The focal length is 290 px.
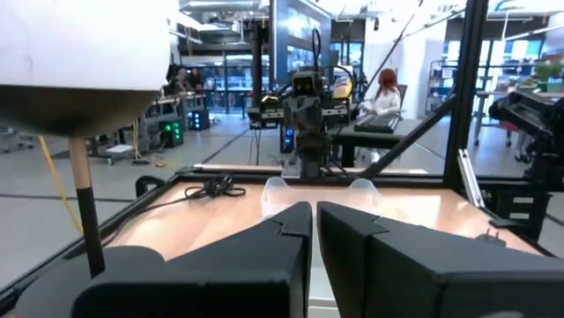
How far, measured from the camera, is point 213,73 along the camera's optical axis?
4682 millimetres

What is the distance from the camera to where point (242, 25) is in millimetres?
4612

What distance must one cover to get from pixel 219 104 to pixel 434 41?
331.8 cm

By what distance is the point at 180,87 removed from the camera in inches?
173.96

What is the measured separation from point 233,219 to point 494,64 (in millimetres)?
4837

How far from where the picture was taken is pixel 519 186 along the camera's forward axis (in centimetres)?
72.1

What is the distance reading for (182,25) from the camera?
4.51 metres

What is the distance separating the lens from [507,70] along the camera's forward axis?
395.9 centimetres

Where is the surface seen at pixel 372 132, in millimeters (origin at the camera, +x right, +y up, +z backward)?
(364, 125, -1180)

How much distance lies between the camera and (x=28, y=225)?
2211 mm

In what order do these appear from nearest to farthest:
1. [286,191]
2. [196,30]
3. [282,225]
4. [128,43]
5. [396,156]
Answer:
[282,225]
[128,43]
[286,191]
[396,156]
[196,30]

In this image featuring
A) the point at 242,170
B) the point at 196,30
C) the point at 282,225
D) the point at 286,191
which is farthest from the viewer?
the point at 196,30

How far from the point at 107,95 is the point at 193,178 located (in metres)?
0.54

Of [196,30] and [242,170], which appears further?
[196,30]

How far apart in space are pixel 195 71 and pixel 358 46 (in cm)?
254.1

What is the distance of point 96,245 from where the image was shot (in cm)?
33.8

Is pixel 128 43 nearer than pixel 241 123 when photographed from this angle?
Yes

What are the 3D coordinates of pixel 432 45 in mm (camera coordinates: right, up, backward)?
(1983, 1563, -3795)

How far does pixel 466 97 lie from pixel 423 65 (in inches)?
145.81

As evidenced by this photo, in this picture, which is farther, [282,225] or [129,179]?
[129,179]

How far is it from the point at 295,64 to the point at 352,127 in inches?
16.66

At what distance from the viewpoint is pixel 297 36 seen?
1.34m

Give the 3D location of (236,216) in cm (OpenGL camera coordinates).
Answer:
(-9.7, -11.0, -57.9)
